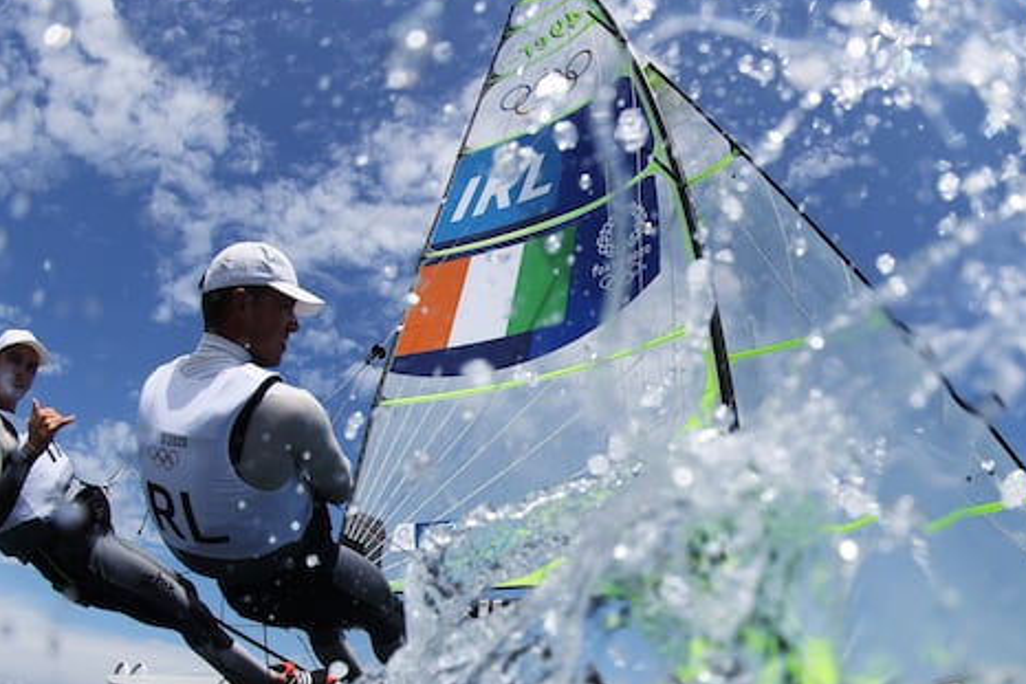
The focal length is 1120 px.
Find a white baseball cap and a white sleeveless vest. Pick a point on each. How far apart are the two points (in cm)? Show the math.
White baseball cap: pixel (258, 273), depth ≈ 280.4 cm
White sleeveless vest: pixel (208, 467), depth ≈ 265.1 cm
Gap across the image ≈ 49.2 cm
Depth gap = 280.4 - 265.1 = 15.3 cm
Total distance = √(gap across the image² + depth gap²) = √(49.2² + 15.3²) = 51.5 cm
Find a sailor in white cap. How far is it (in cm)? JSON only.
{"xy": [260, 469], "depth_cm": 262.3}
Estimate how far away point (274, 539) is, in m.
2.775
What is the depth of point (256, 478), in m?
2.639
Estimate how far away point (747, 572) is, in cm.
203.0
